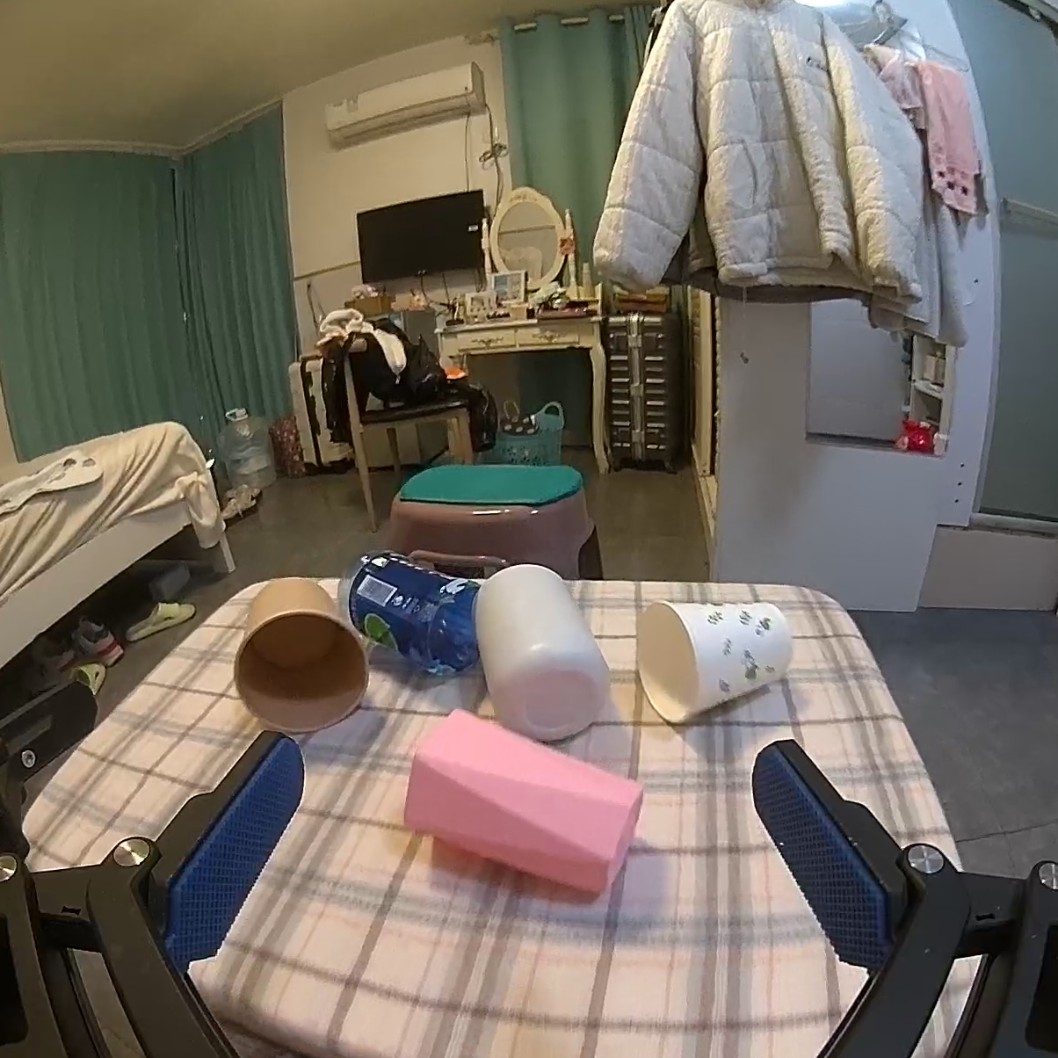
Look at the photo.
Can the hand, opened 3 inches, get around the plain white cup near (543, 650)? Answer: yes
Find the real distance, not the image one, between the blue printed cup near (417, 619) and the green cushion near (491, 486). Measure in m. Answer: 0.571 meters
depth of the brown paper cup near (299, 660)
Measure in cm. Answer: The camera is 39.3 centimeters from the brown paper cup near (299, 660).
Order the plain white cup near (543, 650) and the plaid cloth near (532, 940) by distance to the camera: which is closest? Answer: The plaid cloth is nearer the lens.
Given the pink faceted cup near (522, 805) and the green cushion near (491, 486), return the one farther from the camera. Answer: The green cushion is the farther one.
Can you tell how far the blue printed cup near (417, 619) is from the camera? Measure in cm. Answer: It's about 34.6 centimeters away.
